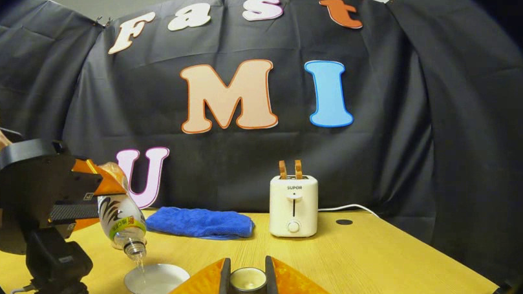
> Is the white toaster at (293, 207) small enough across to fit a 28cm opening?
yes
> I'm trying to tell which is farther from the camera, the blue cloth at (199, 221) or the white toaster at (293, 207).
the blue cloth
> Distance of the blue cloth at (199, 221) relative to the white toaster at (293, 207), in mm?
291mm
